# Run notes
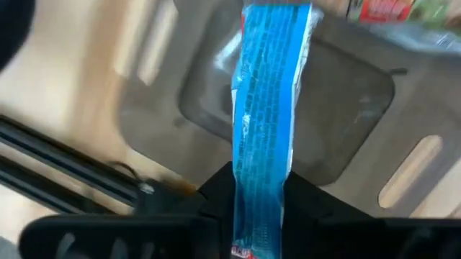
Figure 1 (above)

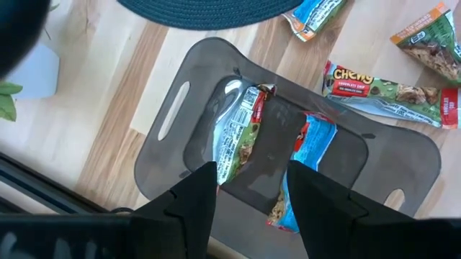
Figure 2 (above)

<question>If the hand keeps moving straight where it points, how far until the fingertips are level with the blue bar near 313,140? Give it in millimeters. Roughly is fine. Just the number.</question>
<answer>101</answer>
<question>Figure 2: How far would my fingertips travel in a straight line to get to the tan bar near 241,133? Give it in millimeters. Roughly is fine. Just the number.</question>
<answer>111</answer>
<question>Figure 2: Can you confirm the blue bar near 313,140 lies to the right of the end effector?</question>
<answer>Yes</answer>
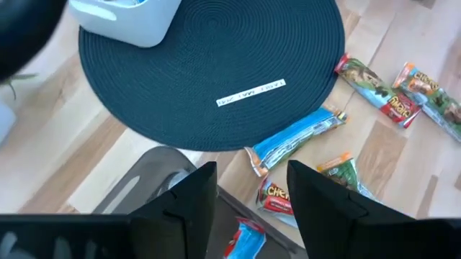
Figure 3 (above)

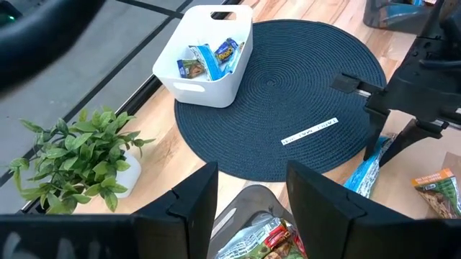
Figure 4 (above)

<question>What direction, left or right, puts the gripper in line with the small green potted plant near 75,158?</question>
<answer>left</answer>
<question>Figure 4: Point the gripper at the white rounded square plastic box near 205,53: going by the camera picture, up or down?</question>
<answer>up</answer>
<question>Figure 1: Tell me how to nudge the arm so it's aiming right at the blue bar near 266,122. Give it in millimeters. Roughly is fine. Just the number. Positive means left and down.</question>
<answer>-3, -30</answer>
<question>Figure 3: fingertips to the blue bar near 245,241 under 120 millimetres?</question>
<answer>No</answer>
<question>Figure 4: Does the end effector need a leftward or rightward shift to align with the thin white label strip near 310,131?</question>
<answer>right</answer>
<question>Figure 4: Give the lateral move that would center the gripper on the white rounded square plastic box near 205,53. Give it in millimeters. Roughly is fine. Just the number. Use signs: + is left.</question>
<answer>63</answer>
